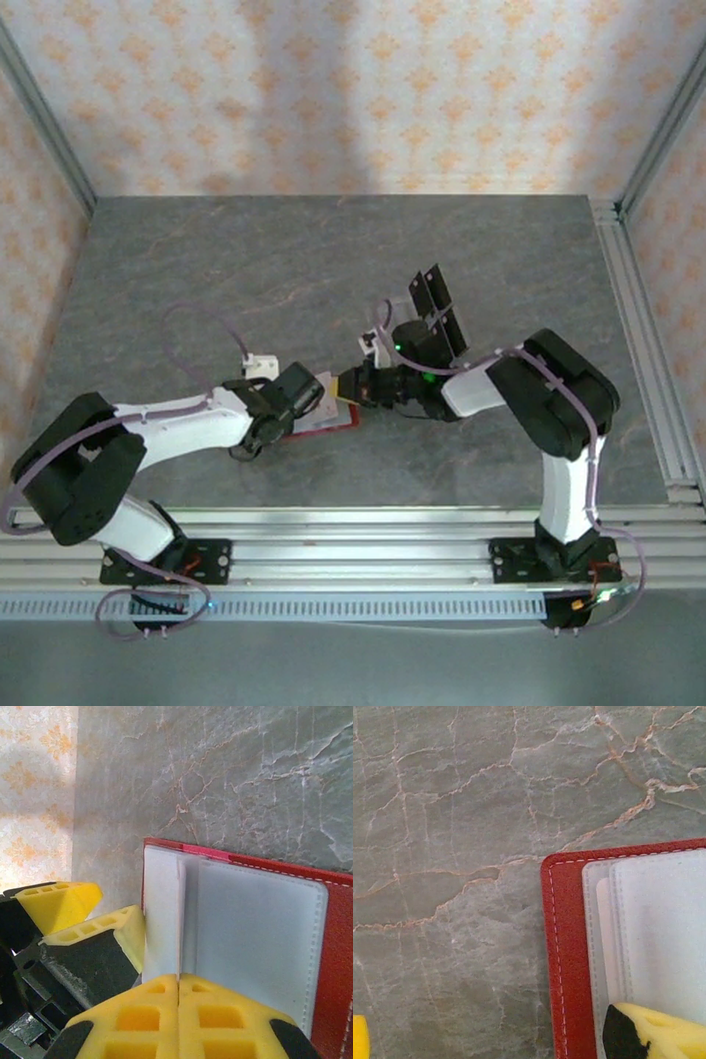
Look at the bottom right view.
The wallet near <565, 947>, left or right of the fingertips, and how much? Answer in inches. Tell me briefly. 1.0 inches right or so.
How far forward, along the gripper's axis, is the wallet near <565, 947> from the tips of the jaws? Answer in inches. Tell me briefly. About 0.8 inches along the axis.
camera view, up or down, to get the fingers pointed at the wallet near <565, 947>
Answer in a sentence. That's a move up.
